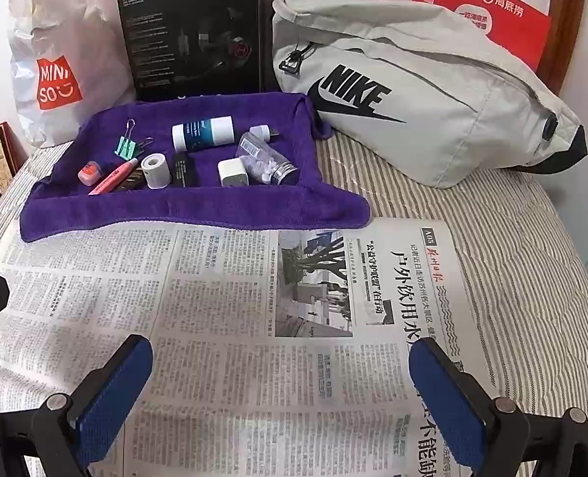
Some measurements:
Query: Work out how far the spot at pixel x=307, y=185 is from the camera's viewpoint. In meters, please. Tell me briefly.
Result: 0.269 m from the camera.
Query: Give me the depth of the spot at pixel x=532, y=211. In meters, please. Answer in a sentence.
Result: It's about 0.337 m away.
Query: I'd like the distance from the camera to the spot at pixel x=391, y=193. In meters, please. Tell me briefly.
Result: Estimated at 0.331 m.
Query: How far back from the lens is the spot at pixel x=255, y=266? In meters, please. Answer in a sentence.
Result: The depth is 0.260 m.
